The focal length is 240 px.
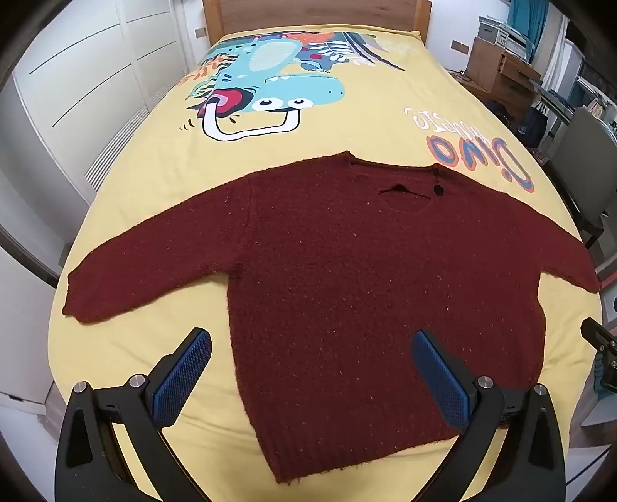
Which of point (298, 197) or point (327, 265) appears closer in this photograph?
point (327, 265)

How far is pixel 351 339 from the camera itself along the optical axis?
0.270 meters

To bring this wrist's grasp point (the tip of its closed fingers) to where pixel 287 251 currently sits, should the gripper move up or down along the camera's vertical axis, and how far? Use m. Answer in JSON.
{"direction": "up", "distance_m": 0.046}

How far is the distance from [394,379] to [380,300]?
102 mm

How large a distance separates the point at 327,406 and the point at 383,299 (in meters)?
0.150

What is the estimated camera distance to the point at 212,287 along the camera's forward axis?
1.024 feet

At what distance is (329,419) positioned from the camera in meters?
0.229

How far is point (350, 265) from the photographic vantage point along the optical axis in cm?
31.5

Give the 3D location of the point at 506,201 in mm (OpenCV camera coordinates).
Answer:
(418, -124, 371)

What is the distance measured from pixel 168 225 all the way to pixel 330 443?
0.412 meters

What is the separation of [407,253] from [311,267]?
0.142m

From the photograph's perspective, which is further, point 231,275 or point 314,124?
point 314,124

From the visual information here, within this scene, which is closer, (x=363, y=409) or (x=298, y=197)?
(x=363, y=409)

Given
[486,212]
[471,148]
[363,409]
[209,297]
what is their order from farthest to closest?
[471,148] > [486,212] > [209,297] > [363,409]

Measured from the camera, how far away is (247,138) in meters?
0.495

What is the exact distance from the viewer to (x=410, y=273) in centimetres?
31.0

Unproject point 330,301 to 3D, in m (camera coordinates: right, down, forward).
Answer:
(0.024, 0.052, 0.293)

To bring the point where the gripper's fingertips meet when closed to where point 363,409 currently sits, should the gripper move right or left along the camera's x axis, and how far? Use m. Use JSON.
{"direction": "right", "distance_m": 0.060}

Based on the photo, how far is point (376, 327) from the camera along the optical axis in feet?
0.905

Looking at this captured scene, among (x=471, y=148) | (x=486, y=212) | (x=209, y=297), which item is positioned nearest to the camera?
(x=209, y=297)

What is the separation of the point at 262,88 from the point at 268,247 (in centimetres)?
65.2

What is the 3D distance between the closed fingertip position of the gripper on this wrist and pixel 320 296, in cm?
16.6

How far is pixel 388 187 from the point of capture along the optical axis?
1.298 feet

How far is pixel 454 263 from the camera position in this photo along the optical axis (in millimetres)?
324

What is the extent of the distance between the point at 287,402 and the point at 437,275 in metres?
0.263

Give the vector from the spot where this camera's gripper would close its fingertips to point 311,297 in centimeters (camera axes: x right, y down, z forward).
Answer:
(0.0, 1.2, 16.5)

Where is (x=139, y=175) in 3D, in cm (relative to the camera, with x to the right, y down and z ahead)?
(-44.3, -21.7, 46.6)
